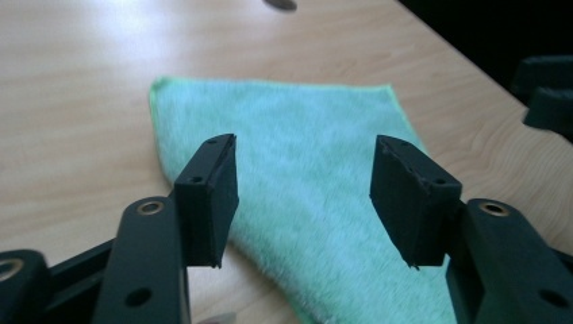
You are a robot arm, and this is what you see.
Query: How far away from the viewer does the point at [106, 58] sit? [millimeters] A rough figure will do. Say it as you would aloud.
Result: Two hundred forty-three millimetres.
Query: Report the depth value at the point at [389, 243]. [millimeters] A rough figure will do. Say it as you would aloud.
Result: Two hundred sixteen millimetres.
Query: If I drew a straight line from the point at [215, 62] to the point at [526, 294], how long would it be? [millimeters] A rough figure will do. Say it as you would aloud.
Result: Two hundred seventy-nine millimetres.
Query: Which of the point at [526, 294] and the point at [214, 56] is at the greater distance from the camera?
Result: The point at [214, 56].
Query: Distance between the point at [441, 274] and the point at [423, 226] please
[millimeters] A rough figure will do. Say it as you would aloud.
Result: One hundred seventy millimetres.
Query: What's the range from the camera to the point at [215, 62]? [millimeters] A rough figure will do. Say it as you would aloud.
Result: Two hundred seventy-nine millimetres.
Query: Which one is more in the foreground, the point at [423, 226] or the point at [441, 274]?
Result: The point at [423, 226].
